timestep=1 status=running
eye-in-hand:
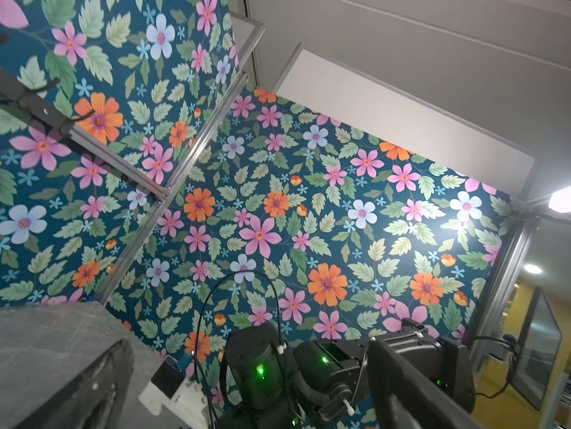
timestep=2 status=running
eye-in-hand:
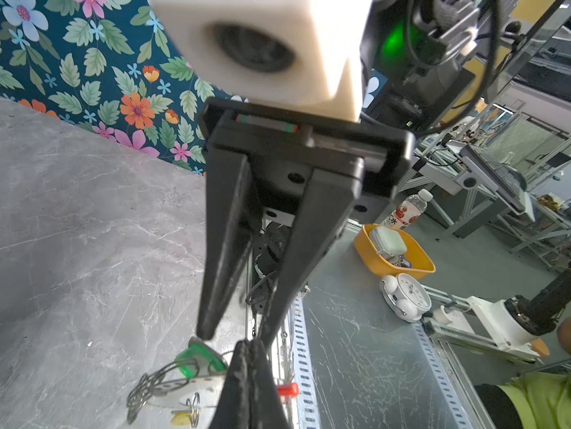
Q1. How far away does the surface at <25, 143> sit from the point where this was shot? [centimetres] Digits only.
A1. 42.3

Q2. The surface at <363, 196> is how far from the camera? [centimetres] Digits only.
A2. 12.4

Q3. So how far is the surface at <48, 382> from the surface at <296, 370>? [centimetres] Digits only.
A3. 35.8

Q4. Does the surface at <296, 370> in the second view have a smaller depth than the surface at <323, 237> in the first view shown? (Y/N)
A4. Y

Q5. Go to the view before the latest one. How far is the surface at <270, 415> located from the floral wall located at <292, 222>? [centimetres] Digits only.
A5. 58.4

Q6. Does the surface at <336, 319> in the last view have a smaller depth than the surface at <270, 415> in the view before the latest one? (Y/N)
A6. N

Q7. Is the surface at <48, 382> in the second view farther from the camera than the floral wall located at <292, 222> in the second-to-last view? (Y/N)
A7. N

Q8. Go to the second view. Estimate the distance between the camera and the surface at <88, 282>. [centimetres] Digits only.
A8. 33.4

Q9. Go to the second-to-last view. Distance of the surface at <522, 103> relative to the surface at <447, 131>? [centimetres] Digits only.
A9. 110.4

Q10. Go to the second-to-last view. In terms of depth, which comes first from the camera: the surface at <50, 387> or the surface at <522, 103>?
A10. surface at <50, 387>

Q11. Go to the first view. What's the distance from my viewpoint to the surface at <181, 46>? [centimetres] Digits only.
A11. 62.2

